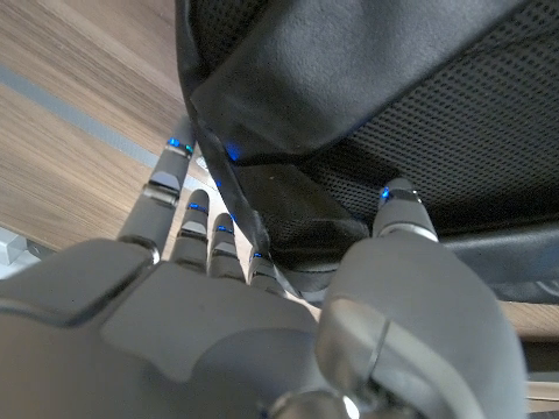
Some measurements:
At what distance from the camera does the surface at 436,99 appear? ~12.0 cm.
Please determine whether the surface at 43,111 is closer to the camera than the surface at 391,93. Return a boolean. False
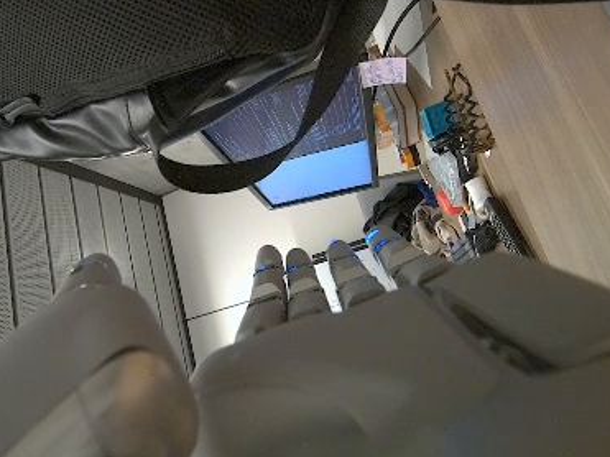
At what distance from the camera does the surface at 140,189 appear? ~244.5 cm.
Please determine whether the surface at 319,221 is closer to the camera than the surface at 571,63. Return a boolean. False
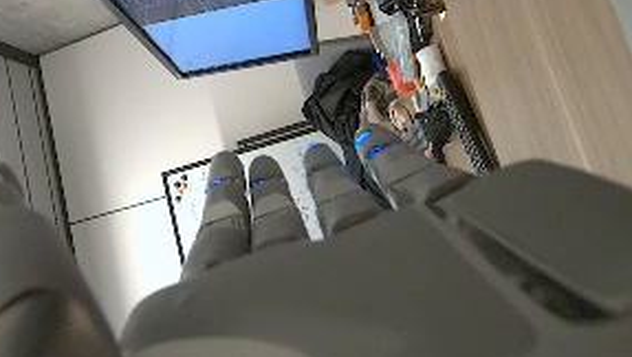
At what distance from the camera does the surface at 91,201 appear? ~239.4 cm.
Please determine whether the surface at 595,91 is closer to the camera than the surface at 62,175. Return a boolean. True
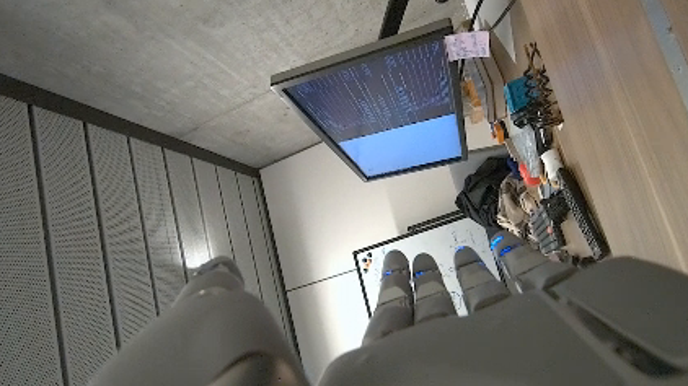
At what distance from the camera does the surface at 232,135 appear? ~227.5 cm.
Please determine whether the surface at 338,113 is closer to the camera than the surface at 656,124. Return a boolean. False
